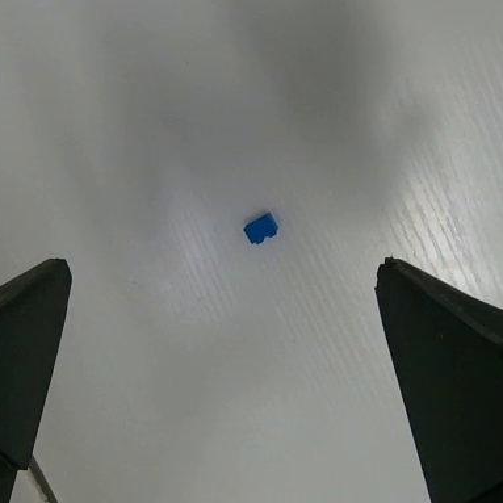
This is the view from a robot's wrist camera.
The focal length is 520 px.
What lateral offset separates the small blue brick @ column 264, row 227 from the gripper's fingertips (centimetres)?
2.1 centimetres to the right

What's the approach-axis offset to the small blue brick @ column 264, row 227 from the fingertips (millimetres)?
about 85 millimetres

